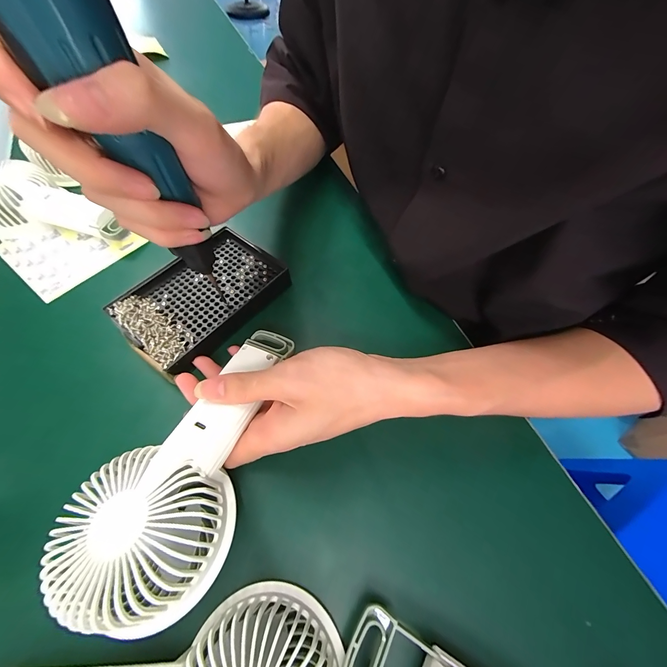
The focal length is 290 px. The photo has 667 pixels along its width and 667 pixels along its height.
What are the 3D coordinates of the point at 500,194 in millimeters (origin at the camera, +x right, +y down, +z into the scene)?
(104, -86, 182)

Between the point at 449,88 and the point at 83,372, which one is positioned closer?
the point at 449,88

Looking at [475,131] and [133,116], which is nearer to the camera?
[133,116]

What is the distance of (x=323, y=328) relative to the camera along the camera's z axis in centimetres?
27.3

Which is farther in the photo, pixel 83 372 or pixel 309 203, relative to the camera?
pixel 309 203

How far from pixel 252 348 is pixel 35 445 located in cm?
18.2

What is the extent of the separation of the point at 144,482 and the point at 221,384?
6.4 cm

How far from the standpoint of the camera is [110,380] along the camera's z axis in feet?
0.83

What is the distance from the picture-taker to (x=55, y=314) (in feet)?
0.91

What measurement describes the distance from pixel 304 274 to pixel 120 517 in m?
0.24

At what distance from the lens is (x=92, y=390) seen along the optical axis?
247 millimetres

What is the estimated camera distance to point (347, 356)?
7.03 inches

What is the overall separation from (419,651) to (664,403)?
0.22m

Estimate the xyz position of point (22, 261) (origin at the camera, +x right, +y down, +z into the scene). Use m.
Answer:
(-0.318, -0.074, 0.299)

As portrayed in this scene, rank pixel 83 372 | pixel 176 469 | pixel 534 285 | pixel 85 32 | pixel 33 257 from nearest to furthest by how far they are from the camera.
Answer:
pixel 85 32 < pixel 176 469 < pixel 534 285 < pixel 83 372 < pixel 33 257

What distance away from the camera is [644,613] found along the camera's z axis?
0.18 m

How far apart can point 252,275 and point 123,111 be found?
6.76 inches

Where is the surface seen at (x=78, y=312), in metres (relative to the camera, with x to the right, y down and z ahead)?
(-0.245, -0.020, 0.280)

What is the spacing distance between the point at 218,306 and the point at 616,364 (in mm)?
310

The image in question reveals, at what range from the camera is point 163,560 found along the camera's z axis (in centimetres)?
14.5

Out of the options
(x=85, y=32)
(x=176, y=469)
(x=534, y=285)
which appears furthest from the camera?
(x=534, y=285)

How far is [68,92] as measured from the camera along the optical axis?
10.9cm

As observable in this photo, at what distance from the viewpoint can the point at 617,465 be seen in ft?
2.00
